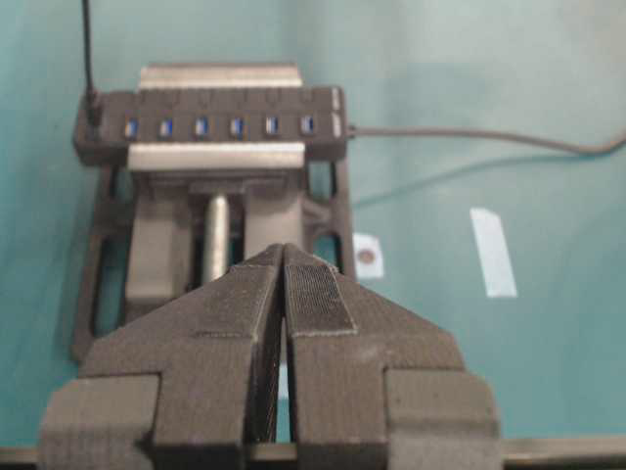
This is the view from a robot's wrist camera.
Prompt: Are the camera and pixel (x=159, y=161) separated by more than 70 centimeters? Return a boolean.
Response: false

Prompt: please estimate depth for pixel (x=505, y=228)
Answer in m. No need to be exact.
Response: The camera is 0.39 meters from pixel (x=505, y=228).

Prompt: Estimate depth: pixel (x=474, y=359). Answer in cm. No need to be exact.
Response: Depth: 35 centimeters.

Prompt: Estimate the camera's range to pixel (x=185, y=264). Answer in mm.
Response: About 348 millimeters.

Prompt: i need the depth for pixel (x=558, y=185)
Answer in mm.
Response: 410 millimeters.

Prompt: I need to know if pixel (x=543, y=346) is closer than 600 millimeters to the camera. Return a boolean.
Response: true

